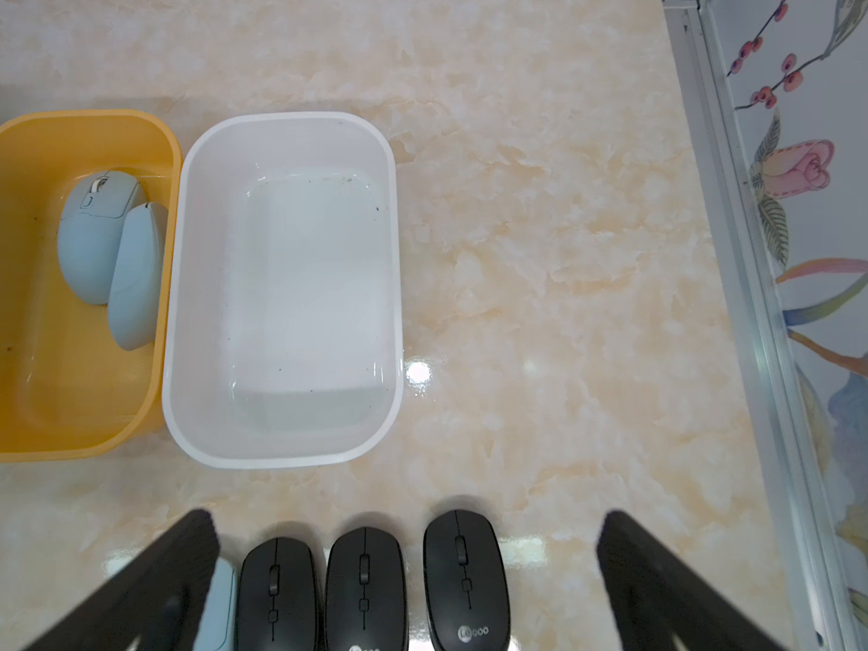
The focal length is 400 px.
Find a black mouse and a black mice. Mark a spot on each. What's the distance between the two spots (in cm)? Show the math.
Black mouse: pixel (278, 600), depth ~ 27.8 cm
Black mice: pixel (366, 608), depth ~ 27.4 cm
Gap in the image plane ~ 6.1 cm
Depth gap = 27.8 - 27.4 = 0.4 cm
Distance = sqrt(gap in the image plane**2 + depth gap**2) = sqrt(6.1**2 + 0.4**2) = 6.1 cm
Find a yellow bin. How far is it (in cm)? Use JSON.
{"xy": [34, 388], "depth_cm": 33.2}
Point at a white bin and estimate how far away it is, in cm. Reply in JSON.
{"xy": [282, 343], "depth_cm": 34.1}
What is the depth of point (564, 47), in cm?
40.8
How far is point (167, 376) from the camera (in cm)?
27.1
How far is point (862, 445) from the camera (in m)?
0.333
